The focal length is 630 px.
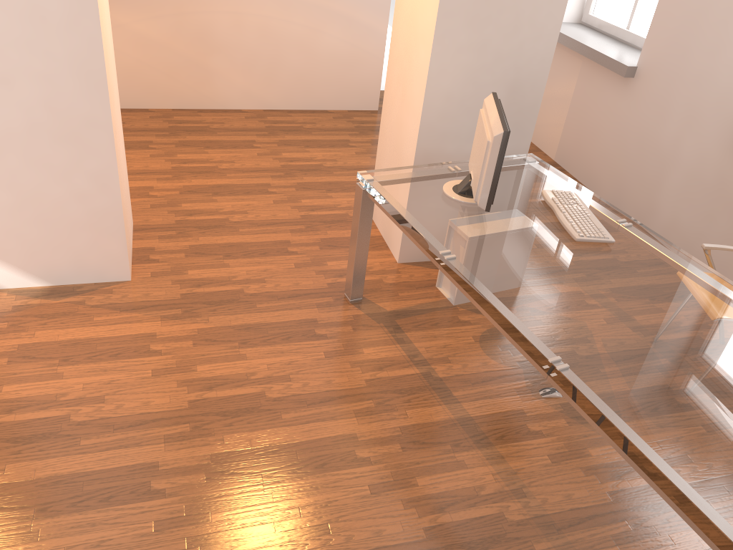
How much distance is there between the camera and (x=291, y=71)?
5.70m

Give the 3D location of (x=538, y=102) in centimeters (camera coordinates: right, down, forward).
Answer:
(95, -95, 351)

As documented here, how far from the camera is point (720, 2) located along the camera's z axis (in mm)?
3789

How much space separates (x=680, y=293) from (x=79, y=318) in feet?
8.94

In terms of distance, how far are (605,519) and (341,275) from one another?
1883 millimetres

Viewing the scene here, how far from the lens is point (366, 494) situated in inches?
96.4

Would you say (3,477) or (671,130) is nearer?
(3,477)

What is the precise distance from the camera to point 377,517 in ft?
7.77

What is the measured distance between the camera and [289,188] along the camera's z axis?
455cm

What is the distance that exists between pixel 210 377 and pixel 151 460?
50 centimetres

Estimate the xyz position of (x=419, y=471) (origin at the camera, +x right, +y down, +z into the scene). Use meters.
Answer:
(0.21, 0.79, 2.57)

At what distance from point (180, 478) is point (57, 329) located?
112 centimetres

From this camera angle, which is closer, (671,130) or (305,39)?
(671,130)

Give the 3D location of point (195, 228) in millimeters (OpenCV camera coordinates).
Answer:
(-1064, -292, 3958)

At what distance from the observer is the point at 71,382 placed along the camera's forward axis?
2.77m

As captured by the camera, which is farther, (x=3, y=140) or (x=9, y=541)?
(x=3, y=140)

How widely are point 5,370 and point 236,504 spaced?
1262mm

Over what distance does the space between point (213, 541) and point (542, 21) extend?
2839mm

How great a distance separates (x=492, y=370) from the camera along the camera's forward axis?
10.3 ft

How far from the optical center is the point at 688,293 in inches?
98.3

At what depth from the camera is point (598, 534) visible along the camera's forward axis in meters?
2.41

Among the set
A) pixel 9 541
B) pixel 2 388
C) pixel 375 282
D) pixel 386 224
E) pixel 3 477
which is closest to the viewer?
pixel 9 541

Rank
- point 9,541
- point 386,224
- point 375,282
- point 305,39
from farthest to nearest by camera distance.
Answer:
point 305,39 > point 386,224 > point 375,282 > point 9,541
